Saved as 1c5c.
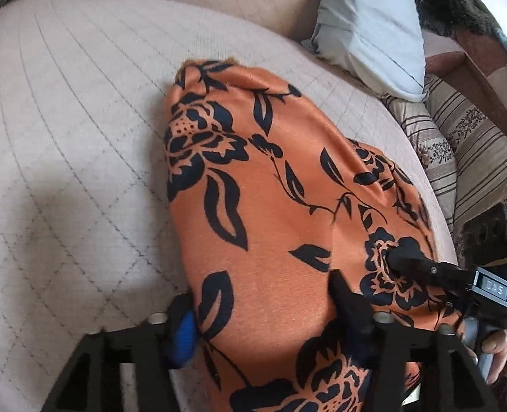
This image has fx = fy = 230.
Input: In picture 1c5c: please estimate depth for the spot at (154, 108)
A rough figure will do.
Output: It's about 17 cm away.
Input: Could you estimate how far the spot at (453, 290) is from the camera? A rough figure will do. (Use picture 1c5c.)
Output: Approximately 11 cm.
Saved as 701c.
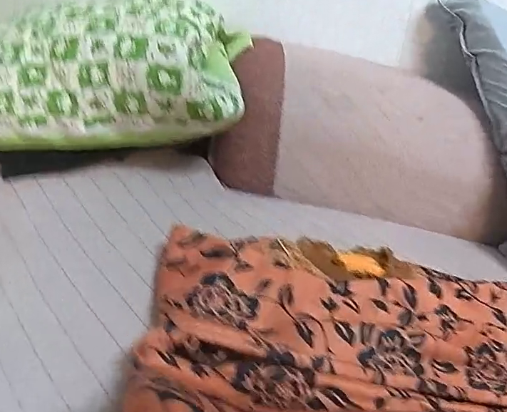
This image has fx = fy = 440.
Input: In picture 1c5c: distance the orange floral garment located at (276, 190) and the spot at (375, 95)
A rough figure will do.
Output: That's roughly 54 cm.
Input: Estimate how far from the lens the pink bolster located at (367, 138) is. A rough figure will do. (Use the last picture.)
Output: The pink bolster located at (367, 138) sits about 69 cm away.
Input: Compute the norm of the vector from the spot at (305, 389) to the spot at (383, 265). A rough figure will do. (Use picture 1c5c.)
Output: Looks like 12 cm.
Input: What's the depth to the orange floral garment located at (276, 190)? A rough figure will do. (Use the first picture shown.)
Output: About 11 cm.
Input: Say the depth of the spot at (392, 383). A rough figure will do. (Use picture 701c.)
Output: The camera is 35 cm from the spot at (392, 383).
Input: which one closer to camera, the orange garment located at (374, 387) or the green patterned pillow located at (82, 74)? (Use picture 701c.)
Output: The nearer one is the orange garment.
